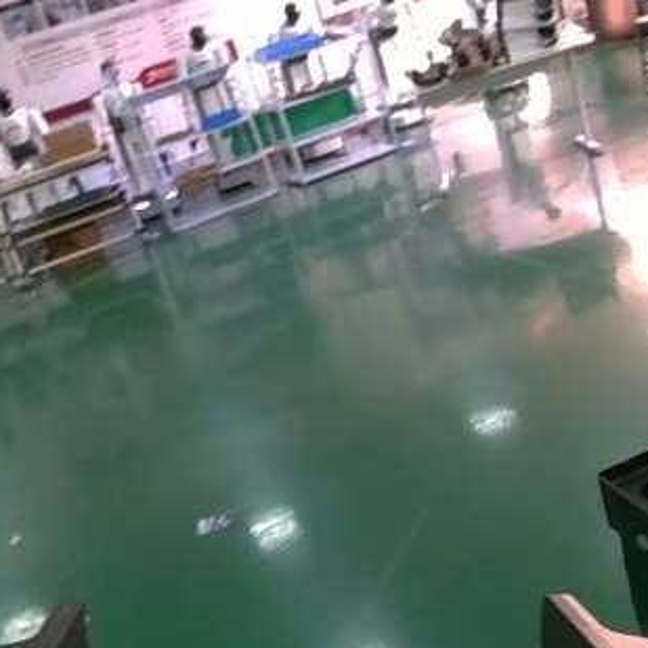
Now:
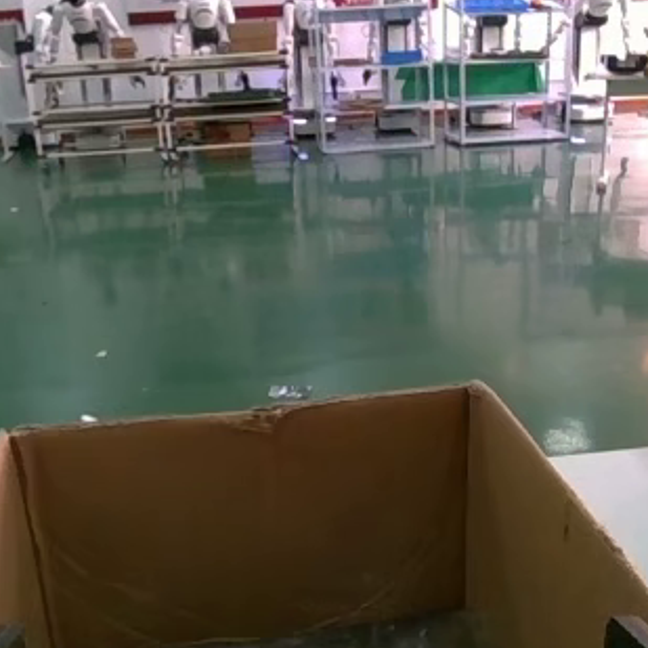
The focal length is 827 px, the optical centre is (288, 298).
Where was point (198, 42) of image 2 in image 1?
[18, 160]
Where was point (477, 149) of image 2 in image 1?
[319, 184]
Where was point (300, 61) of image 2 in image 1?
[125, 148]
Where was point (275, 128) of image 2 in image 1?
[120, 221]
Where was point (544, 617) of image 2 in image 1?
out of view
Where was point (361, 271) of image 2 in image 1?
[248, 353]
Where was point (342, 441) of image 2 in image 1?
out of view
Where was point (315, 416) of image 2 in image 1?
out of view
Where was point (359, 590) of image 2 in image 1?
out of view
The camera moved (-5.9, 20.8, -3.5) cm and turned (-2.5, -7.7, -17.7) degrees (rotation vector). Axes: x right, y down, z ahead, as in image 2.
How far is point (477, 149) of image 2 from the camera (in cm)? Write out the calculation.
Same point in image 1: (319, 184)
Lens distortion: small
Without the rotation = (319, 184) rotated by (2.5, 7.7, 17.7) degrees = (470, 178)
Disparity in y = 178 - 149 = 29 px
Pixels from centre = 178 - 298 = -120 px
Depth = (focal length · move down - pixels from centre · move ahead) / disparity = (827 · 20.8 - (-120) · (-3.5)) / 29 = (17201.6 - 420) / 29 = 16781.6 / 29 = 578.7 cm
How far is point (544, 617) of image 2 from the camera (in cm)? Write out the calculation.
Same point in image 1: out of view, so can't triangulate
Estimated depth ≈ 34.9 cm
